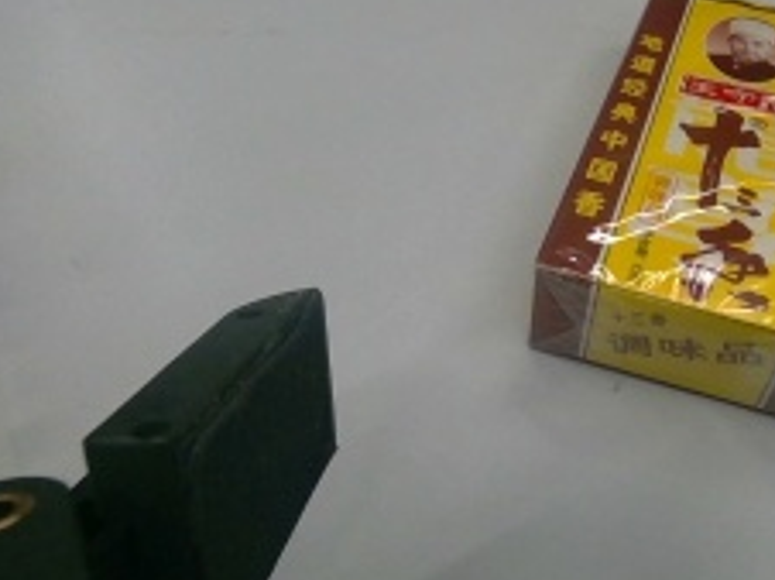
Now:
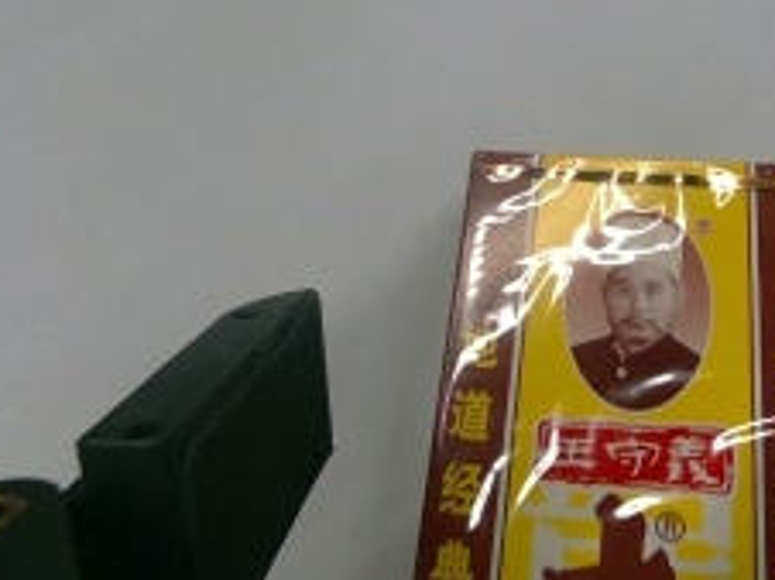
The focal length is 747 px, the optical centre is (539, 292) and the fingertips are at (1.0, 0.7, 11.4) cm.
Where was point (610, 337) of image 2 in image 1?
[731, 55]
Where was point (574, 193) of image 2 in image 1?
[715, 5]
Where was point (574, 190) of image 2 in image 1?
[716, 4]
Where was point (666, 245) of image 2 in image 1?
[769, 31]
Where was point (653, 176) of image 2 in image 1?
[763, 8]
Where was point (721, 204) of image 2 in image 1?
out of view
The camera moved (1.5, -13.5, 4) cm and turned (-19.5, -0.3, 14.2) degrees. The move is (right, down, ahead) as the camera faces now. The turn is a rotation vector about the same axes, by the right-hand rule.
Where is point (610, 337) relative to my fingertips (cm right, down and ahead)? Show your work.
In image 1: (731, 55)
Lens distortion: small
Corrected for the turn = (731, 55) rotated by (19.5, 0.3, -14.2) degrees = (662, -325)
Shift in y = -325 - 337 = -662 px
Pixels from centre = -325 - 292 = -617 px
Depth = (focal length * move down - pixels from centre * move ahead) / shift = (747 * (-13.5) - (-617) * 4) / (-662) = (-10084.5 - (-2468)) / (-662) = -7616.5 / (-662) = 11.5 cm
Right of the camera = (x - centre x) * depth / focal length = (610 - 539) * 11.5 / 747 = 1.1 cm
Down from the camera = (y - centre y) * depth / focal length = (337 - 292) * 11.5 / 747 = 0.7 cm
From the fingertips = (right, down, depth) - fingertips = (1.1, 0.7, 11.5) - (1.0, 0.7, 11.4) = (0.1, 0.0, 0.1) cm
Between the fingers? yes
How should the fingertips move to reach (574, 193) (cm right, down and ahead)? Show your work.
In image 1: (715, 5)
Lens distortion: small
Corrected for the turn = (715, 5) rotated by (19.5, 0.3, -14.2) degrees = (631, -393)
Shift in y = -393 - 193 = -586 px
Pixels from centre = -393 - 292 = -685 px
Depth = (focal length * move down - pixels from centre * move ahead) / shift = (747 * (-13.5) - (-685) * 4) / (-586) = (-10084.5 - (-2740)) / (-586) = -7344.5 / (-586) = 12.5 cm
Right of the camera = (x - centre x) * depth / focal length = (574 - 539) * 12.5 / 747 = 0.6 cm
Down from the camera = (y - centre y) * depth / focal length = (193 - 292) * 12.5 / 747 = -1.7 cm
From the fingertips = (right, down, depth) - fingertips = (0.6, -1.7, 12.5) - (1.0, 0.7, 11.4) = (-0.4, -2.4, 1.1) cm
Between the fingers? no
